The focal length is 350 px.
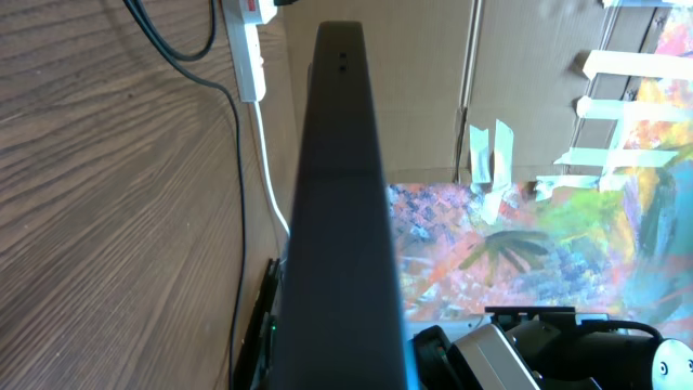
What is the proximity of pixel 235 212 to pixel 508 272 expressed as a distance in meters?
1.06

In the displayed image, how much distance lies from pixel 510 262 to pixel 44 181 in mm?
1255

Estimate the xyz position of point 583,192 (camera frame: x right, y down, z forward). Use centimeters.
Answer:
(70.6, -1.0, 104.6)

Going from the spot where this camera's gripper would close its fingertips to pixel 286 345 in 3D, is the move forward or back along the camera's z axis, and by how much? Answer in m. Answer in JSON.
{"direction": "back", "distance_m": 0.046}

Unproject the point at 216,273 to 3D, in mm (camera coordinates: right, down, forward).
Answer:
(-149, 88, 399)

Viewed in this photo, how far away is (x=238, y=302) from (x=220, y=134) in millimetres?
219

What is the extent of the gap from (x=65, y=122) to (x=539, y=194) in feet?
3.71

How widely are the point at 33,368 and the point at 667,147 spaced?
4.375 ft

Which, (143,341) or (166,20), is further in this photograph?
(166,20)

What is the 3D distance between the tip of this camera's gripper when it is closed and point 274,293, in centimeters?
51.7

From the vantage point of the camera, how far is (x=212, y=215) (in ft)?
1.28

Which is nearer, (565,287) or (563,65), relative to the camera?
(563,65)

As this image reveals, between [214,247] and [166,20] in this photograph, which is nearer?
[166,20]

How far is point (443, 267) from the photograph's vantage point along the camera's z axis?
47.06 inches

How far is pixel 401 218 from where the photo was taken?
1.09 metres

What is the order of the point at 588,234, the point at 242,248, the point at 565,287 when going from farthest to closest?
the point at 565,287, the point at 588,234, the point at 242,248

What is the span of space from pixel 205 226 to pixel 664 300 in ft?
5.26

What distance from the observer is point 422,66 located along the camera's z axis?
85.5 centimetres

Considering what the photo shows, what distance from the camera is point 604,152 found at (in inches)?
38.43

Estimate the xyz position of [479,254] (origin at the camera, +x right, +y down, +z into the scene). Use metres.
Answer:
(0.439, 0.194, 1.169)

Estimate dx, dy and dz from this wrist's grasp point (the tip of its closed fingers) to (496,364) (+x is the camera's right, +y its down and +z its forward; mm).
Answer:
(72, 47, 71)

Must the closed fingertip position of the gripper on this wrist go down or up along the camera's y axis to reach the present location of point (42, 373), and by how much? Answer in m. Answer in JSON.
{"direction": "down", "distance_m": 0.058}

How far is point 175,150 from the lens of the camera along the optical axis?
31.4 cm

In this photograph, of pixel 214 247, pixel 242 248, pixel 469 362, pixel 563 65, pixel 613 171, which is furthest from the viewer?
pixel 613 171

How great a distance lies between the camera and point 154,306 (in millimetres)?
278

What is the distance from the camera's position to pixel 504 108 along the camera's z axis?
0.91 metres

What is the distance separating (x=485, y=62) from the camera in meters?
0.85
